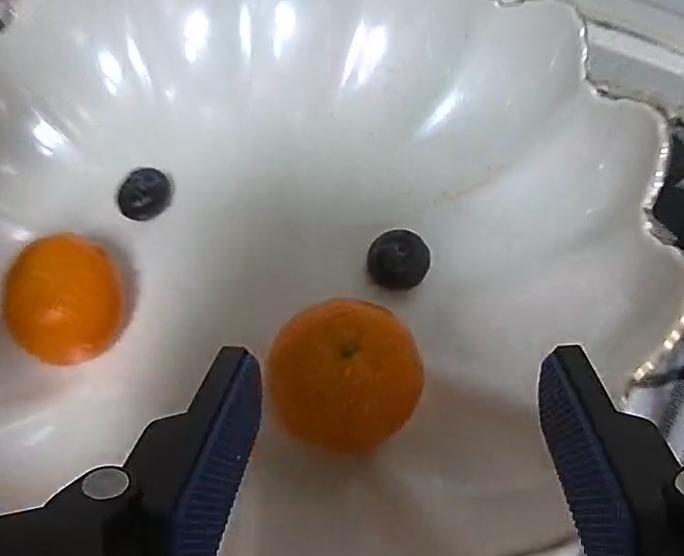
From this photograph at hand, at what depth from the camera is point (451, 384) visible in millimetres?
206

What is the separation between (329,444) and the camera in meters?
0.18

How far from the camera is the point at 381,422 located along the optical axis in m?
0.18

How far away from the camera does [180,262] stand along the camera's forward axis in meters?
0.24

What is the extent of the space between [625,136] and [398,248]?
8.8 cm

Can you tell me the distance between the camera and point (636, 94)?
0.848ft

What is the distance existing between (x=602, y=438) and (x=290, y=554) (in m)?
0.12

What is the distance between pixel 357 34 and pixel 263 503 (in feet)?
0.63

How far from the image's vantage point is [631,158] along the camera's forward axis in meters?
0.19

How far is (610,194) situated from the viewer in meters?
0.20

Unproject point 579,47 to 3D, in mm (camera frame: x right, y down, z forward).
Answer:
(87, -84, 214)

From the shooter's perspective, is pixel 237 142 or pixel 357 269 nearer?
pixel 357 269

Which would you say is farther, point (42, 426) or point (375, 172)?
point (375, 172)

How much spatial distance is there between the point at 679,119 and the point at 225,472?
25.1 centimetres

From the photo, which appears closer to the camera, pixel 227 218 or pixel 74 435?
pixel 74 435

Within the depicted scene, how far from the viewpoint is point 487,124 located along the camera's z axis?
24.6cm

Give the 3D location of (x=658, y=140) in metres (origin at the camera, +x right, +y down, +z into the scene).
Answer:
(0.101, -0.042, 0.184)
